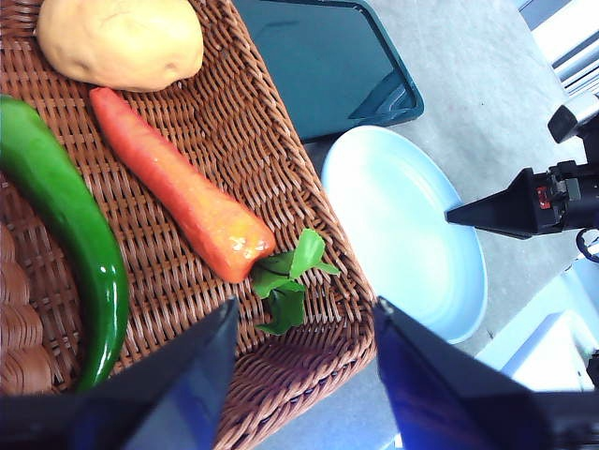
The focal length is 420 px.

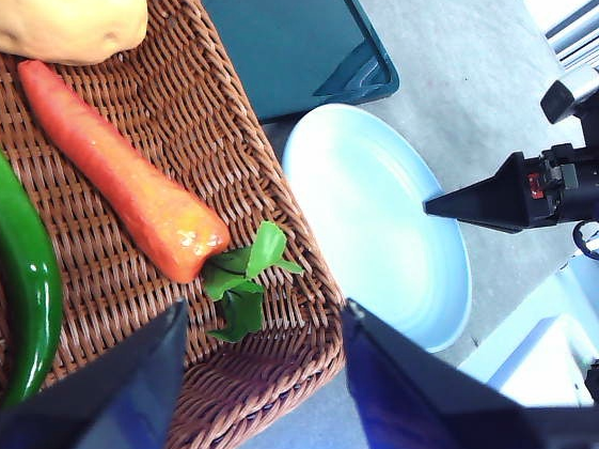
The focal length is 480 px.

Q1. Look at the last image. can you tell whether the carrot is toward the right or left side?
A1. Left.

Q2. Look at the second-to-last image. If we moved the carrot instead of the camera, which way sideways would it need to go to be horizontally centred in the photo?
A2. Right.

